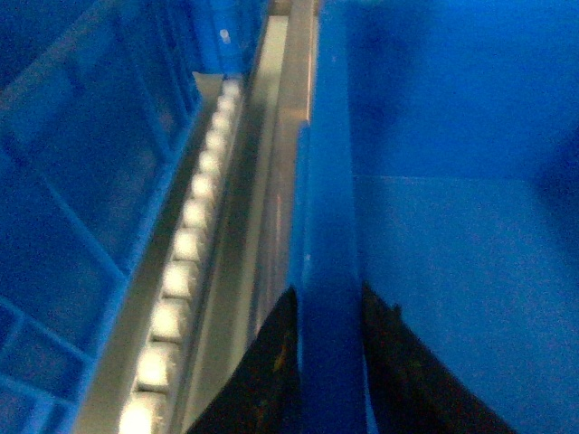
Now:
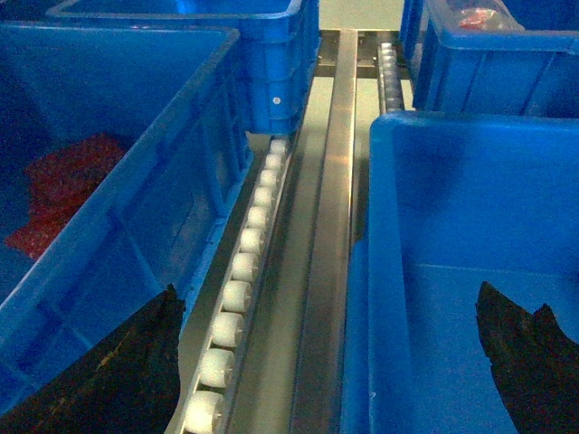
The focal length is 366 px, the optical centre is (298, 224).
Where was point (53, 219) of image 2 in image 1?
out of view
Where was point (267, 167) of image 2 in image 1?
[218, 109]
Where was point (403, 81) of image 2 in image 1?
hidden
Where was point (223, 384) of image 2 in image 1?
[177, 334]
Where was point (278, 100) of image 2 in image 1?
[225, 33]
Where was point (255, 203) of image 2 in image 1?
[206, 148]
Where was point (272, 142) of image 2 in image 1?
[224, 83]
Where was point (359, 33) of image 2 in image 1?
out of view
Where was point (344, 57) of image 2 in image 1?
out of view
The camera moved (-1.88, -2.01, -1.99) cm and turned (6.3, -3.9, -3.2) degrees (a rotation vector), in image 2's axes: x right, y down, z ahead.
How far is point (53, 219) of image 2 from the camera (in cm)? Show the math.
In image 1: out of view, so can't triangulate
Estimated depth: about 39.4 cm
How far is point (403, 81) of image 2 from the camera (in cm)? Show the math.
In image 1: hidden, so can't triangulate
Estimated depth: about 74.0 cm
